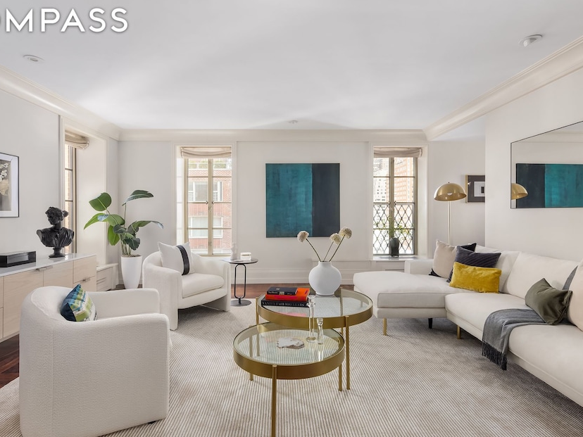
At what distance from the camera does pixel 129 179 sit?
19.0ft

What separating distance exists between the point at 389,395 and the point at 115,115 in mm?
4519

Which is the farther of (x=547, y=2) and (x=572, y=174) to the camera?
(x=572, y=174)

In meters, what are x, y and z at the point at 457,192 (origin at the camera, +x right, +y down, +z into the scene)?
(2.11, -0.33, 4.86)

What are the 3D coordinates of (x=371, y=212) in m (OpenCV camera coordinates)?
(1.25, -0.10, 5.95)

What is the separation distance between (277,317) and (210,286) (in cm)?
169

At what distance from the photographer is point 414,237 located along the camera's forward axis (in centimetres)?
622

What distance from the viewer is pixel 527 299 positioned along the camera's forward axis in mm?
2719

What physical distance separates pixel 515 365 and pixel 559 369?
2.75ft

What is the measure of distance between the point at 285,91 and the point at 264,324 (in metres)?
2.47

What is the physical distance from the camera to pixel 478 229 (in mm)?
5967

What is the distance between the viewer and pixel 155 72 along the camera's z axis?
3382 mm

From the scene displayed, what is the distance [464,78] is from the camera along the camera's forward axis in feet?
11.9

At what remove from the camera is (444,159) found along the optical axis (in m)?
5.96

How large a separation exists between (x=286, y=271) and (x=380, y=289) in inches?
105

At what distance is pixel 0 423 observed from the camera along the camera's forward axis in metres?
1.93

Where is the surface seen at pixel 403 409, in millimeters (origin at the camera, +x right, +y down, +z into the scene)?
(627, 1079, 2115)

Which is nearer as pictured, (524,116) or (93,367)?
(93,367)

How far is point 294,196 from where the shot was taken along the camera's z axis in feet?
19.3

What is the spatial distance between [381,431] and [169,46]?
2912 mm

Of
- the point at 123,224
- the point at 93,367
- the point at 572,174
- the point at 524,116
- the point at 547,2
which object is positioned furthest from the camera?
the point at 123,224

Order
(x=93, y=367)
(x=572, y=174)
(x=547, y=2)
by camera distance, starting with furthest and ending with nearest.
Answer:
(x=572, y=174)
(x=547, y=2)
(x=93, y=367)
